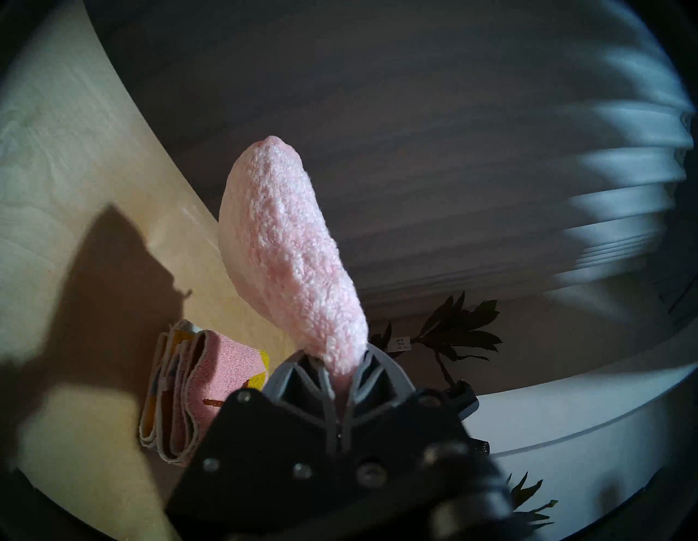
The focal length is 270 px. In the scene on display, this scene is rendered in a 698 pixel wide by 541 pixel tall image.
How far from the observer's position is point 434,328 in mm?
1392

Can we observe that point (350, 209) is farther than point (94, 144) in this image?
Yes

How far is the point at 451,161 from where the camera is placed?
36.77 inches

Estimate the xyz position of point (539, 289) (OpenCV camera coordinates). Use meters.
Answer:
(1.258, 0.132, 1.582)

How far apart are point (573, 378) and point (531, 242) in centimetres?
68.5

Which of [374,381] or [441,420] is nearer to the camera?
[441,420]

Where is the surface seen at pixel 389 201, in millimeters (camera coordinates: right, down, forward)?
(179, -269, 1048)

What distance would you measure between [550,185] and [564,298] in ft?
3.126

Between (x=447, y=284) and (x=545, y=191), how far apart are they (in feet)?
2.175

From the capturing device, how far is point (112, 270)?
246 millimetres

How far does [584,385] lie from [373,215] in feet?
3.525

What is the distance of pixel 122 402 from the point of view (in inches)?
8.91

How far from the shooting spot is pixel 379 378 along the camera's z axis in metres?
0.097

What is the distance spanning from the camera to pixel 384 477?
52 millimetres

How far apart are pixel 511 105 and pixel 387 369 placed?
3.451 ft

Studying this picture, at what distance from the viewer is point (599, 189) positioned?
103.3cm

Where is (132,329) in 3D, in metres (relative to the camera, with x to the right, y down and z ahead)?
(-0.230, 0.066, 0.260)

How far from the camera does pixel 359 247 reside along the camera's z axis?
1223 millimetres

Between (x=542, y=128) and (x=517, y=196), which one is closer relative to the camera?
(x=542, y=128)

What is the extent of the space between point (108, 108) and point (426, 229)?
3.676 ft

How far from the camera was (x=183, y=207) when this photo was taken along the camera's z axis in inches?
14.52

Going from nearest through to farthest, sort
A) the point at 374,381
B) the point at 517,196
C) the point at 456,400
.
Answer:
the point at 374,381
the point at 456,400
the point at 517,196

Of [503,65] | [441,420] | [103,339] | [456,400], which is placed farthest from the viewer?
[503,65]
